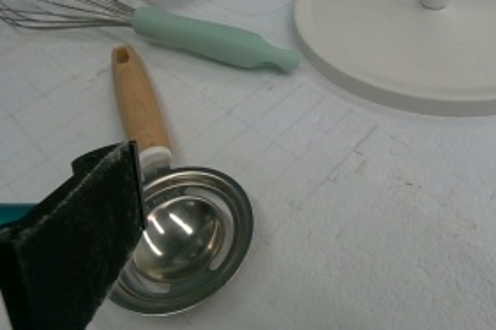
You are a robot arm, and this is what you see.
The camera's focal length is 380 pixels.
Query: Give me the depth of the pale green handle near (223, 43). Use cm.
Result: Approximately 25.8 cm.
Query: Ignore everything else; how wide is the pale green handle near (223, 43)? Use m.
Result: Approximately 0.023 m.
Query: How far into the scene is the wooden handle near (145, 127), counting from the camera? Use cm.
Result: Approximately 20.8 cm.
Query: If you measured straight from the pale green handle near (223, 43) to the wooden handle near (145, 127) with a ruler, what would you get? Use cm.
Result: Approximately 8.4 cm.
